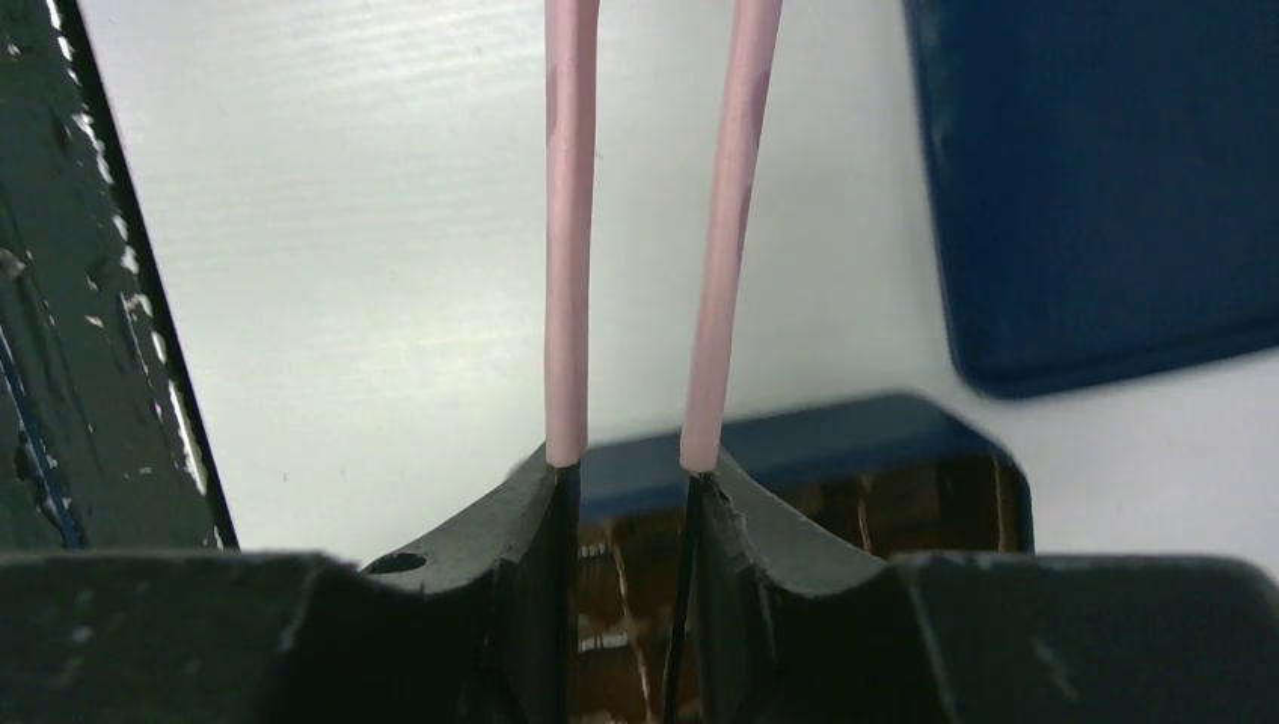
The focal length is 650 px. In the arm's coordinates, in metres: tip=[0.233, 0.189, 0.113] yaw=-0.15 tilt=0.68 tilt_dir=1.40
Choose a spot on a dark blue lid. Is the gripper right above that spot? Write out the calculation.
Dark blue lid: pixel (1098, 101)
Spot straight below the gripper: (627, 351)
Gap right in the image ~ 0.166 m
Gap up in the image ~ 0.090 m
Image right, in the arm's axes = (cos(yaw), sin(yaw)) = (cos(-0.15), sin(-0.15)) = (0.989, -0.149)
Image up, in the arm's axes = (-sin(yaw), cos(yaw)) = (0.149, 0.989)
Move = gap right * image right + gap up * image up = 0.166 * (0.989, -0.149) + 0.090 * (0.149, 0.989) = (0.178, 0.064) m
Target = tip + move = (0.233, 0.189) + (0.178, 0.064) = (0.411, 0.253) m
Distance to move = sqrt(0.178**2 + 0.064**2) = 0.189 m
Lined up (within 0.02 m)? 0.189 >= 0.02, so no
